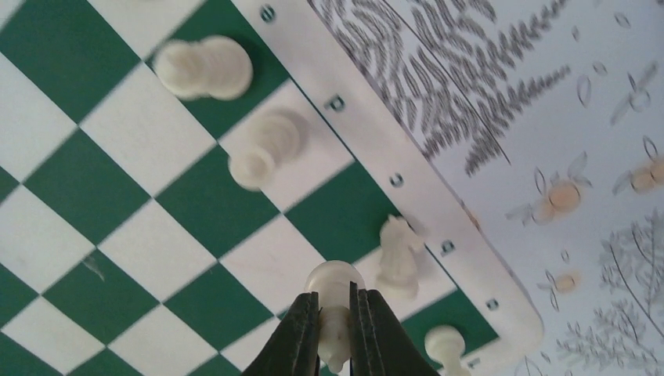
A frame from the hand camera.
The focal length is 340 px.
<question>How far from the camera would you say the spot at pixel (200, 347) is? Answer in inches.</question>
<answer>6.3</answer>
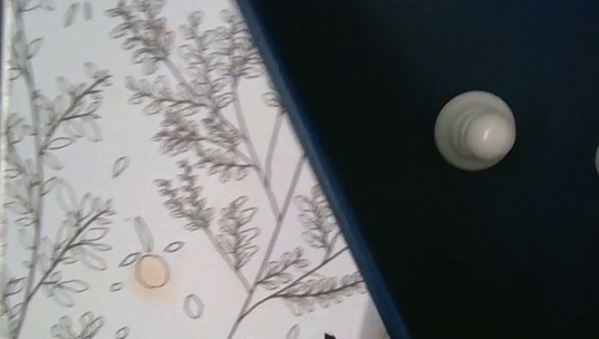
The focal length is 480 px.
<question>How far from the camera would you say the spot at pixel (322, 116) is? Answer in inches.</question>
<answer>4.3</answer>
